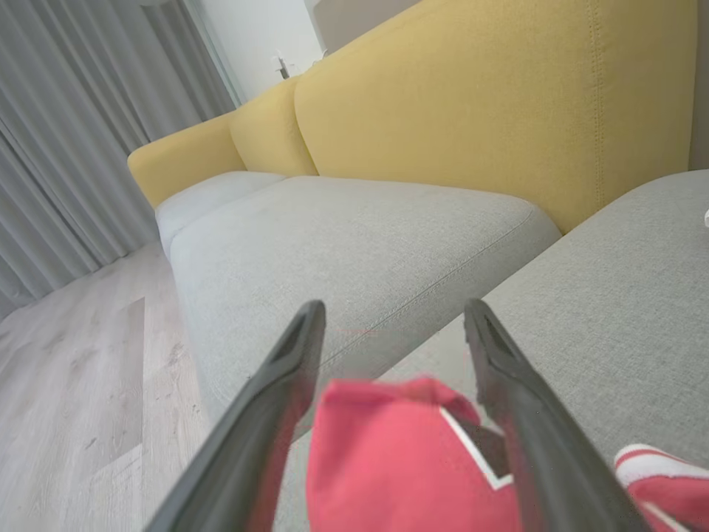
Operator: How far is point x=586, y=337 located from point x=543, y=24 (millimetres)? Answer in JSON.
Robot: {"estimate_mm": 450}
Operator: Give me the depth of point x=47, y=224. Answer in millimetres. Answer in JSON.
Robot: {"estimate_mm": 2848}
Operator: Can you tell me which is farther away, point x=41, y=235 or point x=586, y=337? Answer in JSON.
Robot: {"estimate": "point x=41, y=235"}
Operator: How far is point x=632, y=417 from me, looking through this camera (millimetres)? Answer in JSON.
Robot: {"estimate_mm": 169}
Operator: Estimate depth: point x=486, y=349. Answer in millimetres. Answer in JSON.
Robot: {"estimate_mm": 81}
Operator: Tell me the distance from the viewpoint to point x=104, y=53. Answer in millimetres. Answer in JSON.
Robot: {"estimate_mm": 2788}
Operator: Find the real distance, not the image one, between point x=47, y=224 and point x=486, y=349. Answer in millimetres. Answer in JSON.
Robot: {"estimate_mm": 3615}
Operator: Report the depth value at point x=543, y=24. Answer in millimetres. Answer in JSON.
Robot: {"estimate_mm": 462}
